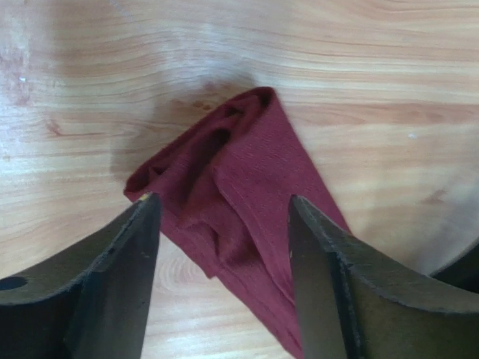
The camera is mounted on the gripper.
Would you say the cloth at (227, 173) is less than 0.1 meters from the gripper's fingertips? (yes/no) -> yes
